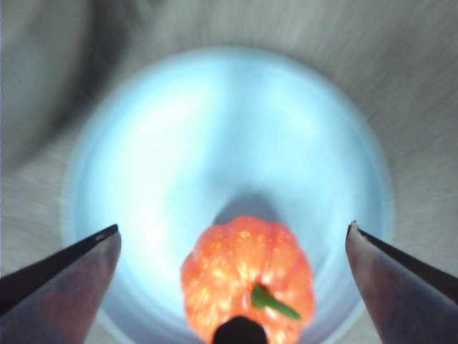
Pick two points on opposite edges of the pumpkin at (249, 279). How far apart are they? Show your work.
Real span ~ 7.4 cm
Endpoints: (181, 279), (312, 279)
Apparent span = 312 - 181 = 131 px
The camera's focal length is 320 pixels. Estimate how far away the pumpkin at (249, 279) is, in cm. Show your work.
Distance from the camera = focal length * real span / apparent span = 320 * 7.4 / 131 = 18.1 cm
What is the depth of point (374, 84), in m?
0.23
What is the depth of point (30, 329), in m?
0.08
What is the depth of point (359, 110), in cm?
22.8
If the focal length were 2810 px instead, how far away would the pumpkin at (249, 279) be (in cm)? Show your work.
Distance from the camera = focal length * real span / apparent span = 2810 * 7.4 / 131 = 158.7 cm
